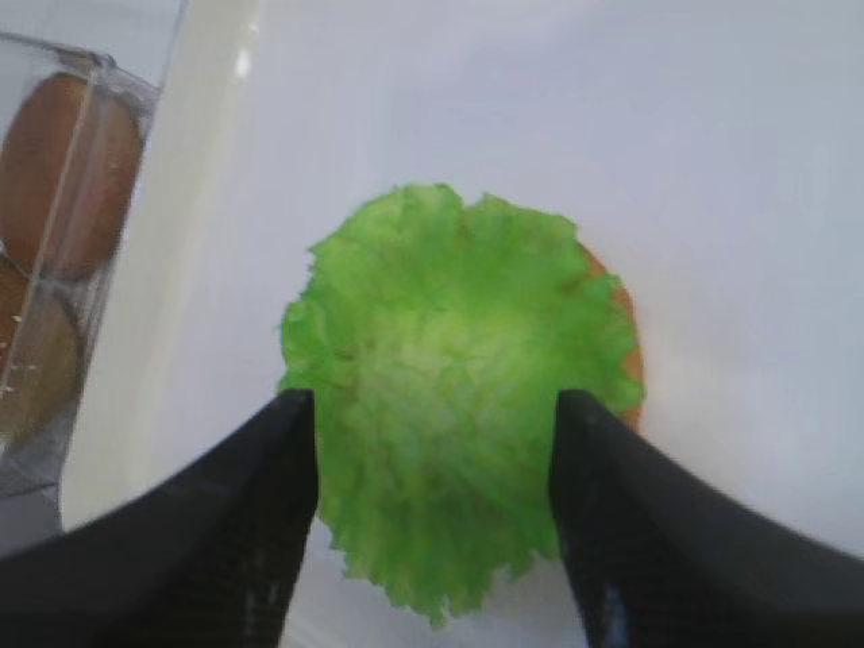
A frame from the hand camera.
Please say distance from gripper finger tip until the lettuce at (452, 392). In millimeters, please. 32 mm
